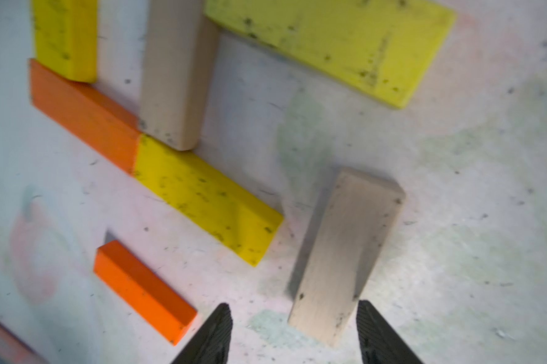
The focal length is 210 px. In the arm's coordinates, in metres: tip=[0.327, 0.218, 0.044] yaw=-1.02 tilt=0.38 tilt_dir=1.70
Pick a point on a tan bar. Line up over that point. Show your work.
Tan bar: at (346, 252)
Where the gripper would land: (301, 282)
Offset right in the picture ≈ 0.020 m
Offset up in the picture ≈ 0.022 m
Picture right, in the arm's axes = (cos(yaw), sin(yaw)) = (cos(-1.02), sin(-1.02)) = (0.523, -0.852)
Picture up, in the arm's axes = (-sin(yaw), cos(yaw)) = (0.852, 0.523)
Move = offset right × picture right + offset up × picture up = 0.020 × (0.523, -0.852) + 0.022 × (0.852, 0.523) = (0.029, -0.006) m
Target = tip + move = (0.327, 0.218) + (0.029, -0.006) = (0.356, 0.212) m
Distance to move = √(0.029² + (-0.006)²) = 0.030 m
Lined up before the move (within 0.02 m)? 0.030 ≥ 0.02, so no
